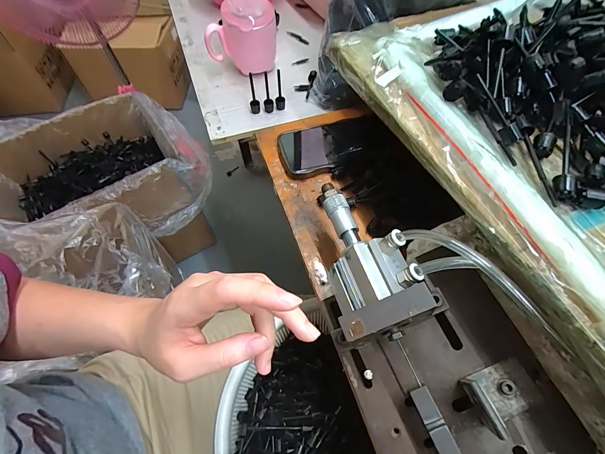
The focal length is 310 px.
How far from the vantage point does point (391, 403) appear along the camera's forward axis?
26.4cm

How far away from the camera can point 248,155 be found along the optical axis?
1.287 metres

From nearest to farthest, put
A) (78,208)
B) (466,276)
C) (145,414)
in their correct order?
1. (466,276)
2. (145,414)
3. (78,208)

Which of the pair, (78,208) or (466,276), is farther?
(78,208)

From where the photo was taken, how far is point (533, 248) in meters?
0.204

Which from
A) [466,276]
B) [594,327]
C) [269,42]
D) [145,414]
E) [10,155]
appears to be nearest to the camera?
[594,327]

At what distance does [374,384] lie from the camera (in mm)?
273

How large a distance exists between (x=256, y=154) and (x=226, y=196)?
230mm

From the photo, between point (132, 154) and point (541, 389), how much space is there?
3.386 feet

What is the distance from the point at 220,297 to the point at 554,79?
311 millimetres

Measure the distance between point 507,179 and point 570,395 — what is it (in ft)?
0.606

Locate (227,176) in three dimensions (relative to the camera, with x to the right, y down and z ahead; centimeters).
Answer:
(-32.3, -21.9, 133.2)

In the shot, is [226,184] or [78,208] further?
[226,184]

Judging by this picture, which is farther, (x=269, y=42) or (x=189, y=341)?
(x=269, y=42)

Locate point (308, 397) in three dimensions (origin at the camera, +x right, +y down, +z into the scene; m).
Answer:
(0.008, 0.258, 0.468)

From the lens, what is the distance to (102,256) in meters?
0.621

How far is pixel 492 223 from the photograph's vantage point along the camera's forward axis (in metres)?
0.222

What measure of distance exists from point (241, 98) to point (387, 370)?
44.5 centimetres

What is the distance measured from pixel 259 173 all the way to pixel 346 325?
3.781 ft

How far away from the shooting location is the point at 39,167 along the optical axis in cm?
91.5

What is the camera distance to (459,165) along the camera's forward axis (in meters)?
0.241

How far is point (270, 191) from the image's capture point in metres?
1.341

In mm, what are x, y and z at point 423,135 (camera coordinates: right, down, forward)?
(104, -79, 266)
